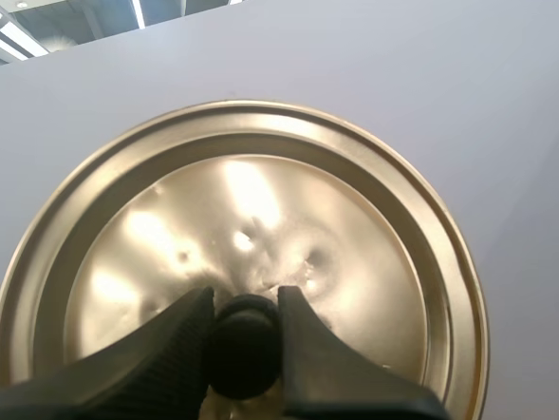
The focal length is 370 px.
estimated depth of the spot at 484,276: 51 centimetres
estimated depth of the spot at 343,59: 40 centimetres
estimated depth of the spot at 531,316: 55 centimetres
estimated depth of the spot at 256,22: 38 centimetres
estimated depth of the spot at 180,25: 37 centimetres
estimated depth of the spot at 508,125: 48 centimetres
